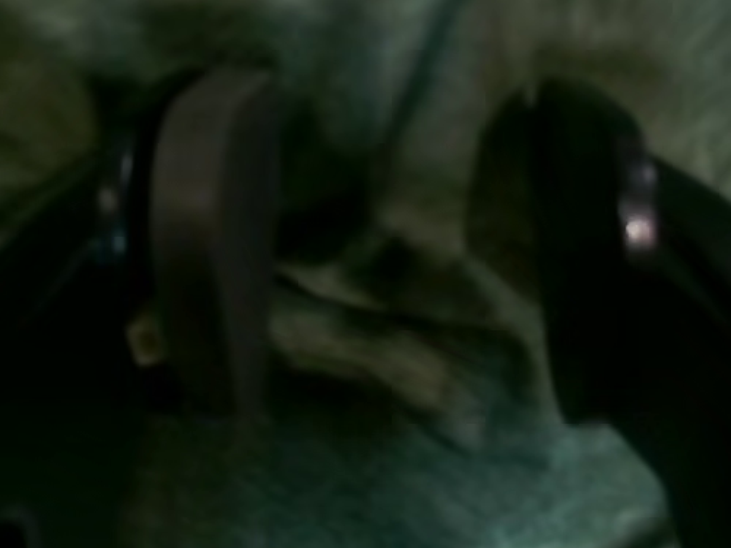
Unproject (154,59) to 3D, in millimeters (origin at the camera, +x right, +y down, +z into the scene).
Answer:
(-28, -29, 105)

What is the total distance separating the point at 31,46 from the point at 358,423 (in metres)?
0.07

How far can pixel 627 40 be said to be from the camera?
4.27 inches

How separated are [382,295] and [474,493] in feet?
0.12

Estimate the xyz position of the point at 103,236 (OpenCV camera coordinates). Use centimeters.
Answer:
(-2.7, -0.4, 8.4)

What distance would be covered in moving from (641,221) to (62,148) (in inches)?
3.00

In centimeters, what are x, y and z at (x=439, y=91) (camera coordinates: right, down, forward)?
(1.0, -2.5, 10.8)

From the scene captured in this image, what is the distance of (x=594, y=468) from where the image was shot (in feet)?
0.43

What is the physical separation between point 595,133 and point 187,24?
0.05 metres

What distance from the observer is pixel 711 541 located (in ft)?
0.27

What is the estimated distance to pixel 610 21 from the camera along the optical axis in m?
0.11

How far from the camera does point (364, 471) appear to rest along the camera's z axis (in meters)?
0.14

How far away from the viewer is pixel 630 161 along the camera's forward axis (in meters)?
0.09

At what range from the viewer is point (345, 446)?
13.7 cm

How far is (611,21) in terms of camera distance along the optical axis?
107mm

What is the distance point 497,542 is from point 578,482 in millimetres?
17

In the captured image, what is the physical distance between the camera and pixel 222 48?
105mm

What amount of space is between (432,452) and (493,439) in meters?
0.01
